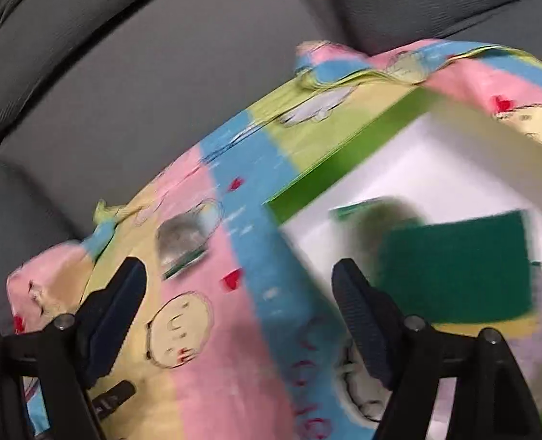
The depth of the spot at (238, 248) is 0.351 m.
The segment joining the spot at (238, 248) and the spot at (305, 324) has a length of 0.135 m.
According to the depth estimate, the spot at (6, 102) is 0.391 m from the camera.
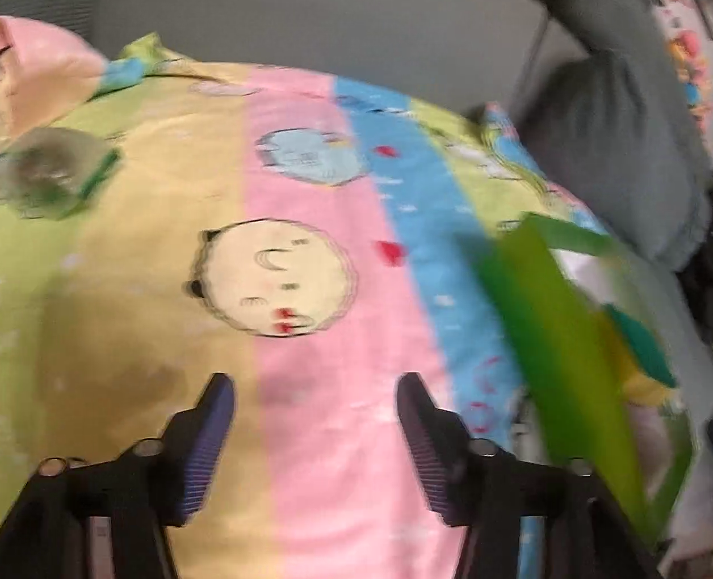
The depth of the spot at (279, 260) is 0.223 m.
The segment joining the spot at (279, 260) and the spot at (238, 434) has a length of 0.114 m.
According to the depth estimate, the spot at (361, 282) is 0.238 m from the camera.
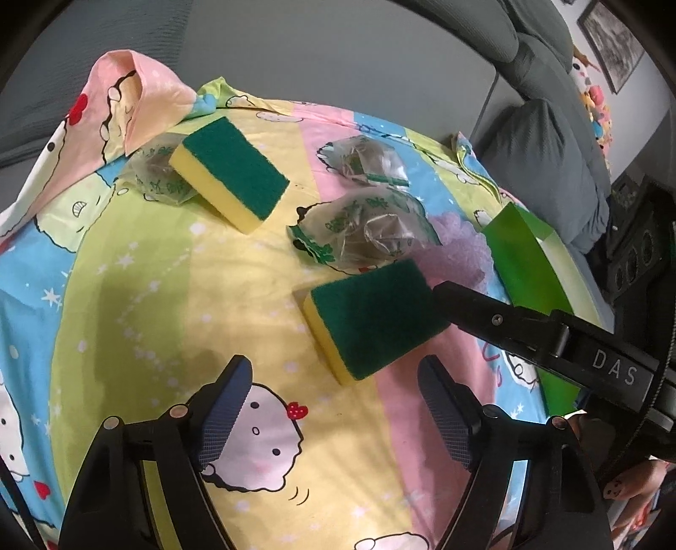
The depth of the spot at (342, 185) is 0.283 m.
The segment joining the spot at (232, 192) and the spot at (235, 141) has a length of 0.053 m.
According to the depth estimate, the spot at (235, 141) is 0.177 m from the camera.
